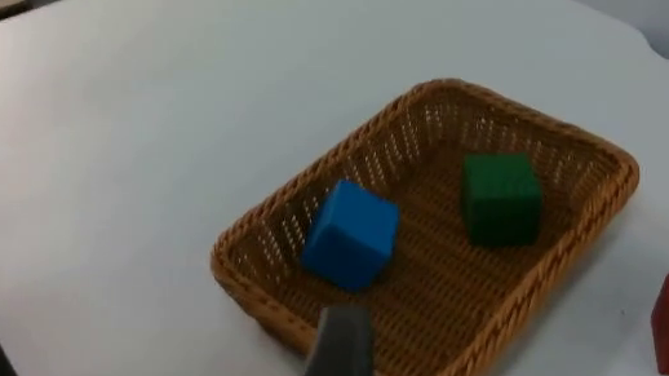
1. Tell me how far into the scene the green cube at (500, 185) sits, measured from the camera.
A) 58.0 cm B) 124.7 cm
A) 58.0 cm
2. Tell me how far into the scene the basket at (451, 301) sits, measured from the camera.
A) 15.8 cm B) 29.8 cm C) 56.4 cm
C) 56.4 cm
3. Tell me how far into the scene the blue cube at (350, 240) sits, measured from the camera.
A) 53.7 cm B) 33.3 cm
A) 53.7 cm
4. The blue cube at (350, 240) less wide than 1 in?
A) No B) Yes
A) No
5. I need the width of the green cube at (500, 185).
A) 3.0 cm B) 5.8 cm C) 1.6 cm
B) 5.8 cm
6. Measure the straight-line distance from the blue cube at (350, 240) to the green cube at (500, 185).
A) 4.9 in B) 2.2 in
A) 4.9 in
